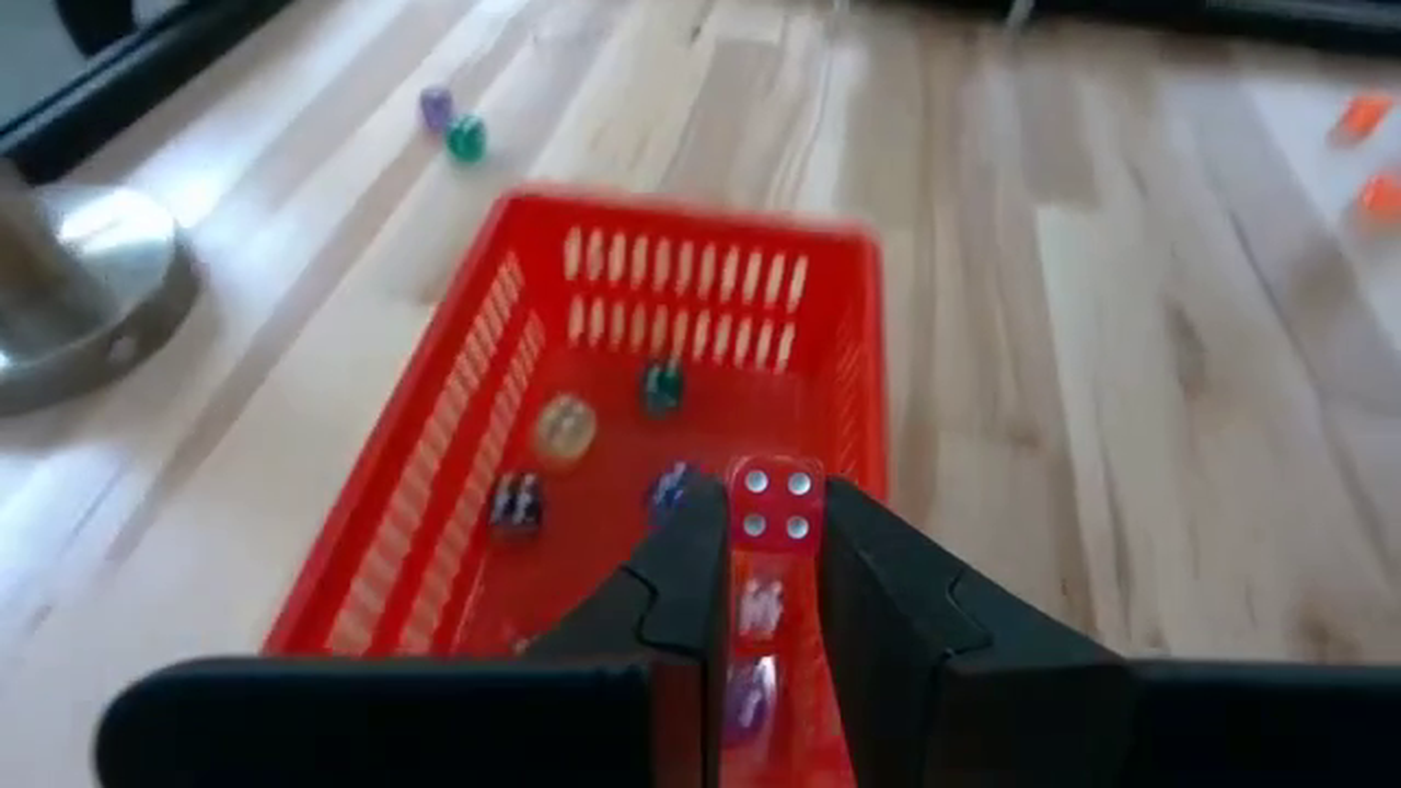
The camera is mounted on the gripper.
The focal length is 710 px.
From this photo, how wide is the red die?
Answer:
roughly 1.3 centimetres
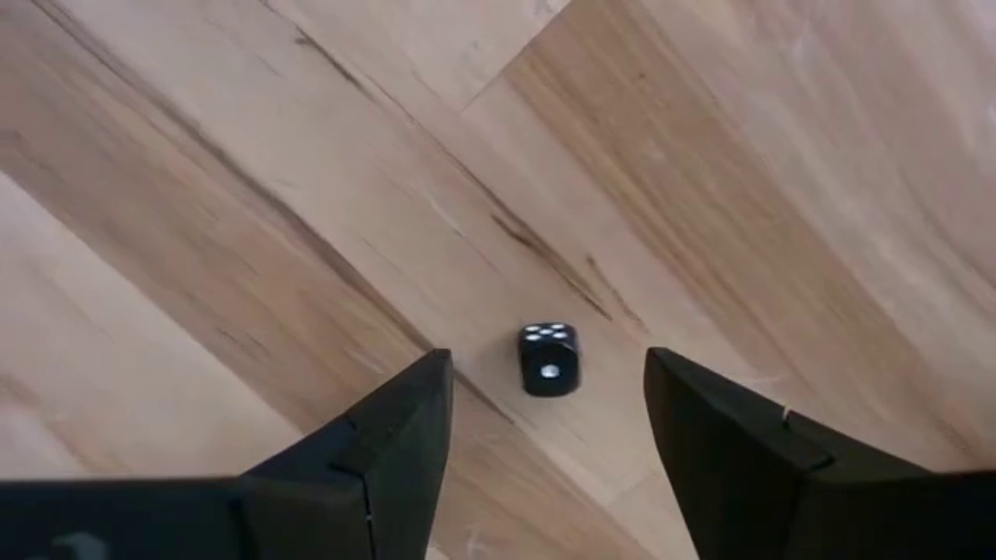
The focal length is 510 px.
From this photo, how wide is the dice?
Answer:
roughly 1.4 centimetres
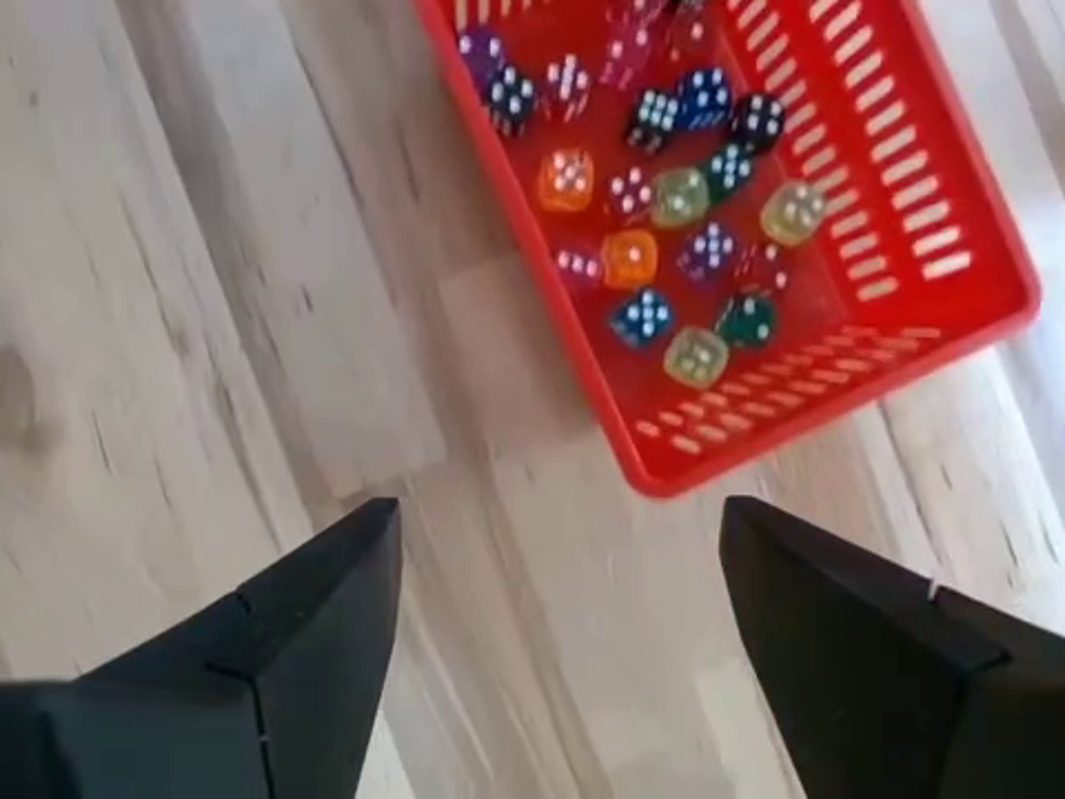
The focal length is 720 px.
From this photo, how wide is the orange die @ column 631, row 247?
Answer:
roughly 1.6 centimetres
